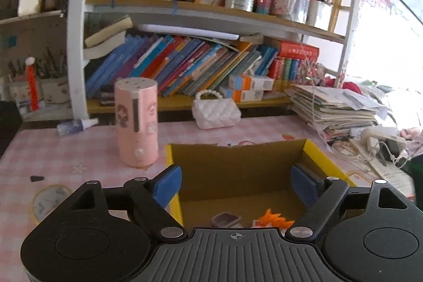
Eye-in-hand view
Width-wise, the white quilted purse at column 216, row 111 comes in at 13 cm.
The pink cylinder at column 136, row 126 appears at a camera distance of 36 cm.
